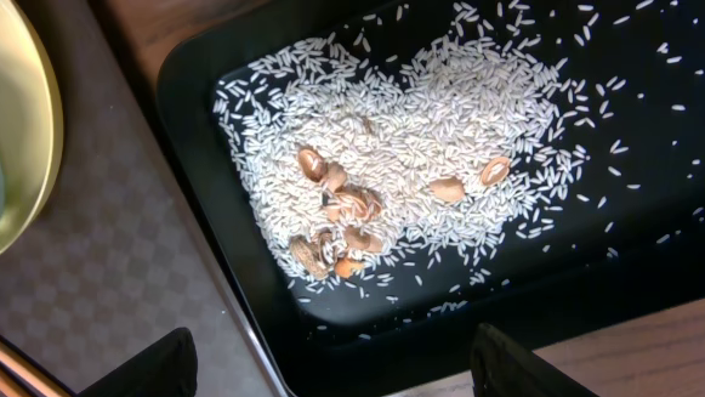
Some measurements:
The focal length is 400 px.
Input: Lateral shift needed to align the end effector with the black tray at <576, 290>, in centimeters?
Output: 13.4 cm to the right.
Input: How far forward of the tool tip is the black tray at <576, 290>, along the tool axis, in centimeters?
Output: About 10.3 cm.
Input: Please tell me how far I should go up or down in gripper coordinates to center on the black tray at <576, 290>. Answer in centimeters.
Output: 5.2 cm down.
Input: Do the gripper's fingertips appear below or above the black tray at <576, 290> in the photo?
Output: Below.
